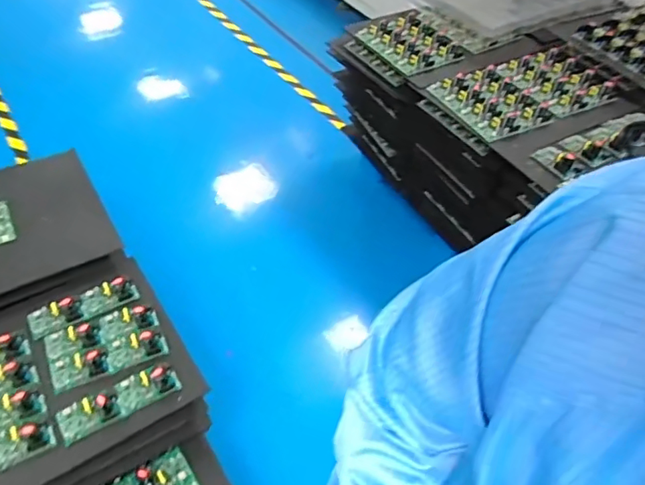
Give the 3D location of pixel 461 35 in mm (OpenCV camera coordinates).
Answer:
(450, -669, 1730)

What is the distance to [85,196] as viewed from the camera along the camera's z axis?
131.7cm

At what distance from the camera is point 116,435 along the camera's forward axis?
101.8 centimetres

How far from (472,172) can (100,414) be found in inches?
42.85

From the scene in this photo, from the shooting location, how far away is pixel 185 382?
3.528 feet

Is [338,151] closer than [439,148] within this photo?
No

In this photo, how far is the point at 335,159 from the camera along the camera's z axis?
2.318m

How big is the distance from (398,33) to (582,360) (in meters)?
1.661

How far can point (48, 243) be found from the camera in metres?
1.240

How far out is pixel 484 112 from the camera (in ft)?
4.661

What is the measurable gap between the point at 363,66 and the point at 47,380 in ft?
4.186

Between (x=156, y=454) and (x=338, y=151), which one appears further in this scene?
(x=338, y=151)

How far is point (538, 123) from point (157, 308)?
1064 millimetres

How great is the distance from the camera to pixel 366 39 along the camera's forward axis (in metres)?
1.714

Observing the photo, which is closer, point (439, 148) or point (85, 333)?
point (85, 333)

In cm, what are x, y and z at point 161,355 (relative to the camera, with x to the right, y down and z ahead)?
(-32.9, 23.1, 109.2)

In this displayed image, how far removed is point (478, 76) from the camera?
5.147 feet

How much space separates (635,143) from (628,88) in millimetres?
270

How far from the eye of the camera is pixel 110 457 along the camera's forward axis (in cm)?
103.1

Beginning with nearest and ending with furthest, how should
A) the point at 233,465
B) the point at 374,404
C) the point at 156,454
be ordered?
1. the point at 374,404
2. the point at 156,454
3. the point at 233,465

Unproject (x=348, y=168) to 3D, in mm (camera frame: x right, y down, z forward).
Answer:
(109, -305, 2201)

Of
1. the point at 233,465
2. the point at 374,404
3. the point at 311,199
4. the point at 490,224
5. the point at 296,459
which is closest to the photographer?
the point at 374,404

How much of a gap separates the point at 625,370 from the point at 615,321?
0.019 m
